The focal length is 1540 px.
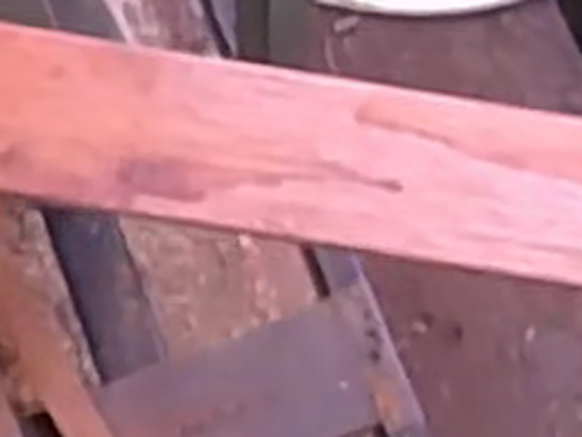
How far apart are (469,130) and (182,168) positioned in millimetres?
110

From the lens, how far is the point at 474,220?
57.7 cm

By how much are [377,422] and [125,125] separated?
1.438 ft

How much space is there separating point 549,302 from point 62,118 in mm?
1184

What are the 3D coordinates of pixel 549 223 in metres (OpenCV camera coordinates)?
(0.097, 0.002, 0.576)

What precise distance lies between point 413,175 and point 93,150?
4.78 inches

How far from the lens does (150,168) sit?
584 millimetres

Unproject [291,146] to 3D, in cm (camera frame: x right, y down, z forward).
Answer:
(0.0, -2.8, 58.6)

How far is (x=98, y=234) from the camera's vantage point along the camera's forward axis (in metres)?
1.095

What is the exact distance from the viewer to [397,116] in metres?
0.585

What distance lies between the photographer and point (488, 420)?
1.694 meters

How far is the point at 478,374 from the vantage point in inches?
67.41

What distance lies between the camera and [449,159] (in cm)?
58.1

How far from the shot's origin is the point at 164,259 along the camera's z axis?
67.86 inches

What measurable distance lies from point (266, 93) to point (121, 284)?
51.1 cm

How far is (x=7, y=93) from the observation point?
1.932 ft

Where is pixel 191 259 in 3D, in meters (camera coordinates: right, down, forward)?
(-0.111, 0.045, 1.720)
